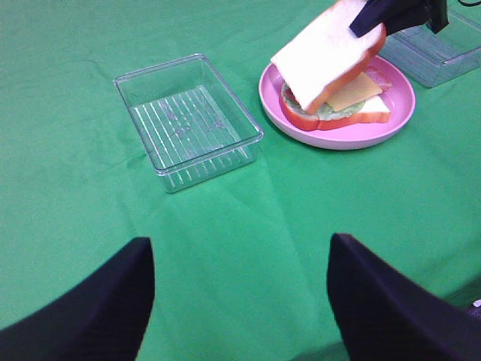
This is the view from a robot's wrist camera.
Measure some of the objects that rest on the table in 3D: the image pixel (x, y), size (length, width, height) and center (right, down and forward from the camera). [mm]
clear plastic basket: [192, 128], [190, 130, 47], [-71, -82, 486] mm

